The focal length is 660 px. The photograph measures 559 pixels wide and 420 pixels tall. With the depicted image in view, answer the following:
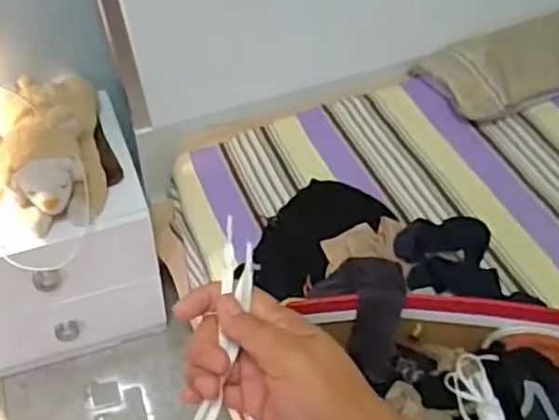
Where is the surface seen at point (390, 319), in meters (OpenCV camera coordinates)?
(0.145, 0.148, 0.922)

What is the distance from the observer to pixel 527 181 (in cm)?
138.9

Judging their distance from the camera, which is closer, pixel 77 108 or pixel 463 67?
pixel 77 108

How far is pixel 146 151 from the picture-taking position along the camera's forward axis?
1393mm

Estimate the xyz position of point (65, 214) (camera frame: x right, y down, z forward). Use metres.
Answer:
(-0.408, 0.008, 1.208)

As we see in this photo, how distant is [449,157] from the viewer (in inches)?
55.05

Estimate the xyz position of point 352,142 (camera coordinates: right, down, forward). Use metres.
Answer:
(0.146, -0.140, 1.432)

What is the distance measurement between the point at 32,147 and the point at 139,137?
0.981 feet

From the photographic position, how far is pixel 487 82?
4.824 ft

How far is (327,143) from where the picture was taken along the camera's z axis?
1.422 meters

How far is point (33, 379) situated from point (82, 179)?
0.593 metres

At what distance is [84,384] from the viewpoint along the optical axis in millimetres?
1472

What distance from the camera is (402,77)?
1539 millimetres

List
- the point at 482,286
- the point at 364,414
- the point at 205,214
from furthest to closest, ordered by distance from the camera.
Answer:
the point at 205,214, the point at 482,286, the point at 364,414

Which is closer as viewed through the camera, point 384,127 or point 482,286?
point 482,286

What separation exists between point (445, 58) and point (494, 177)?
11.87 inches

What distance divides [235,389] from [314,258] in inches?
31.34

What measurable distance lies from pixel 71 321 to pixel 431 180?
810 millimetres

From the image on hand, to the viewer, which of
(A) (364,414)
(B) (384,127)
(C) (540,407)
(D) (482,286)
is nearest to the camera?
(A) (364,414)

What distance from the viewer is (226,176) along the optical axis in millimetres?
1328

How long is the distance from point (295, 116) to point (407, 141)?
0.778 ft

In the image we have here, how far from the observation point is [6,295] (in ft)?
4.252

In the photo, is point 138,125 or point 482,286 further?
point 138,125
